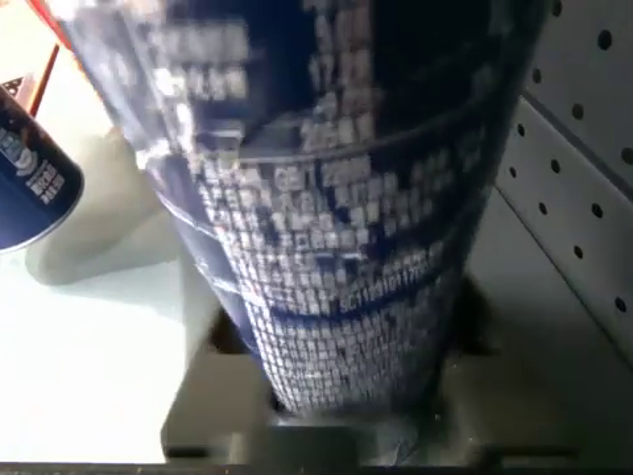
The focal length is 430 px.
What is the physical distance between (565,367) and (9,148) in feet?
0.794

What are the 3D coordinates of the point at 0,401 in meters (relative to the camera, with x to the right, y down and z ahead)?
(-0.142, 0.074, 0.191)

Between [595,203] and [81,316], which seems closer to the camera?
[595,203]

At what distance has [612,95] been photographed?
140 millimetres

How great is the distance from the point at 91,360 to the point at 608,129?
9.01 inches

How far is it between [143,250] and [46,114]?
194mm

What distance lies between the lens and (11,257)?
24.7cm

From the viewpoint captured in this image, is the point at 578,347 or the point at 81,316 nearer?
the point at 578,347

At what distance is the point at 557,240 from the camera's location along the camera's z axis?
179 millimetres

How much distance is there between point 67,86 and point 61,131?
6.9cm

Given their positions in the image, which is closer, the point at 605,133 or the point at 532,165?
the point at 605,133

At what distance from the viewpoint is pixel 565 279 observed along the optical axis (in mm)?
179

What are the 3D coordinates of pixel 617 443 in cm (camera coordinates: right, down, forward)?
(10.2, 7.0, 14.5)

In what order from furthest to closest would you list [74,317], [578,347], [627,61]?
[74,317]
[578,347]
[627,61]

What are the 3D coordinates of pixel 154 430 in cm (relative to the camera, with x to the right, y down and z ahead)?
(-6.5, 7.8, 17.3)

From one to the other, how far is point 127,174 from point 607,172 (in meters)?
0.255

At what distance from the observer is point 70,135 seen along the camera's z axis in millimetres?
317

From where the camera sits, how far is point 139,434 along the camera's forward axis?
173mm

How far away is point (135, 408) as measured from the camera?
7.10 inches

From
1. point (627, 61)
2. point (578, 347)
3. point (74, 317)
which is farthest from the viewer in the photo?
point (74, 317)

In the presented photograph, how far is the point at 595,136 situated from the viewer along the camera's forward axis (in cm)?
15.1

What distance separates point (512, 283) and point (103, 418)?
0.183 m

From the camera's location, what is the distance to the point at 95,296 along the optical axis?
22.0cm
